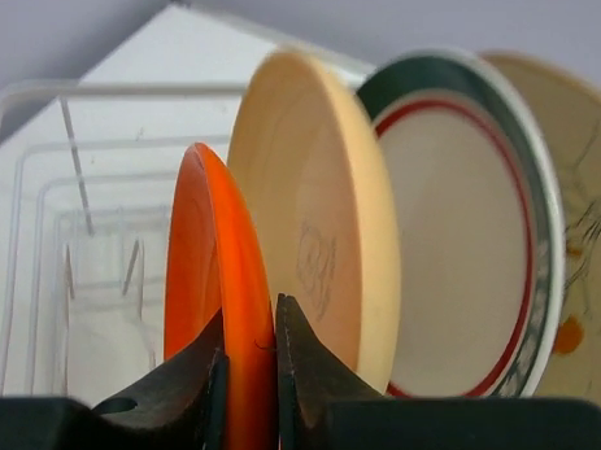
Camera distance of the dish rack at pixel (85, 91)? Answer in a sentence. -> The dish rack at pixel (85, 91) lies at roughly 0.295m from the camera.
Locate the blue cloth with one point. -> I don't see a blue cloth.
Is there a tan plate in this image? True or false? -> true
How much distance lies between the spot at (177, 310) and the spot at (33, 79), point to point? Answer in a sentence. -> The Euclidean distance from the spot at (177, 310) to the spot at (33, 79) measures 0.332m.
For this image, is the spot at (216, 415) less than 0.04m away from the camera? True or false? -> false
